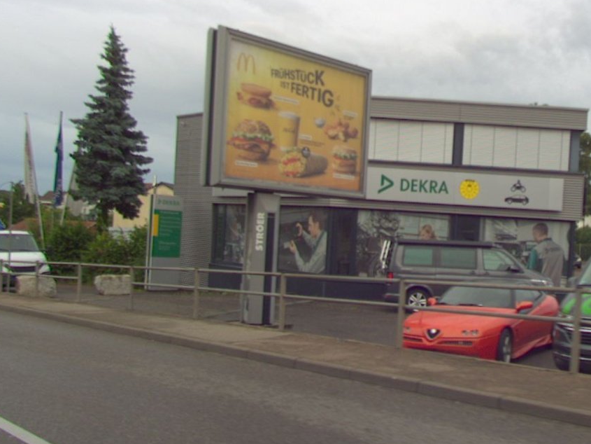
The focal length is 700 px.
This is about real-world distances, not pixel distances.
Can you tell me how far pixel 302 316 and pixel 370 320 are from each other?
1758 millimetres

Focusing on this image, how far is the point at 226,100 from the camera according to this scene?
13.0 meters

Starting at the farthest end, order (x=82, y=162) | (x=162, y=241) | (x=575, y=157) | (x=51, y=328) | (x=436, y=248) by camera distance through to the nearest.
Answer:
(x=82, y=162) → (x=162, y=241) → (x=575, y=157) → (x=436, y=248) → (x=51, y=328)

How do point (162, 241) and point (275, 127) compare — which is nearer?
point (275, 127)

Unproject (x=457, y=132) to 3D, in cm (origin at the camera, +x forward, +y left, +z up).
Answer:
(2180, -518, 277)

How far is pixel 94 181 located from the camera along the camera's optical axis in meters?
34.8

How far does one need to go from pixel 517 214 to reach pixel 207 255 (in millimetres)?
12475

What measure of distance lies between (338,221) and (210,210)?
7280 millimetres

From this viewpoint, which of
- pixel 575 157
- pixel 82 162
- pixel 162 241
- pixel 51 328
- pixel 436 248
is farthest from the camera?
pixel 82 162

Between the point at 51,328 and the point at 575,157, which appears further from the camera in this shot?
the point at 575,157

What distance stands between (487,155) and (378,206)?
150 inches

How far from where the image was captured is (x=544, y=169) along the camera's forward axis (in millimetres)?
21304

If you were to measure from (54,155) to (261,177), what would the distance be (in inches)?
926

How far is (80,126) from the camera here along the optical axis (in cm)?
3580

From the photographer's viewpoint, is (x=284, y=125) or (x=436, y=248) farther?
(x=436, y=248)

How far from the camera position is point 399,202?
21743mm

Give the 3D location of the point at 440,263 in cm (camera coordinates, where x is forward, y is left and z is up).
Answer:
(1855, -394, -109)

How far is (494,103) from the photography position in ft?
70.5

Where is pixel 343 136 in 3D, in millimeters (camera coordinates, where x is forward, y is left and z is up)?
(14864, -1037, 1771)

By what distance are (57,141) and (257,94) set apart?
77.1ft

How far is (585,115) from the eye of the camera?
2111cm

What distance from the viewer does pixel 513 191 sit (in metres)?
21.3

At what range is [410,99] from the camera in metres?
21.9
